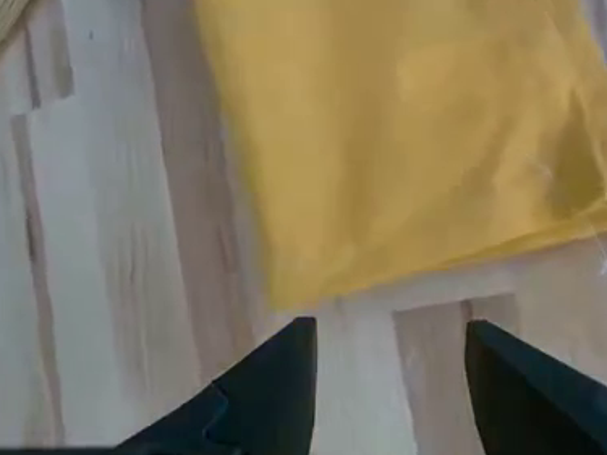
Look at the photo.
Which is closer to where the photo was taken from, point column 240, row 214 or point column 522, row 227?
point column 522, row 227

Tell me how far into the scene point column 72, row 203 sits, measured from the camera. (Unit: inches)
9.7

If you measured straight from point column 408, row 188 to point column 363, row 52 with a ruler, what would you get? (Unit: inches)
2.0

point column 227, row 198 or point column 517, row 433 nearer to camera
point column 517, row 433

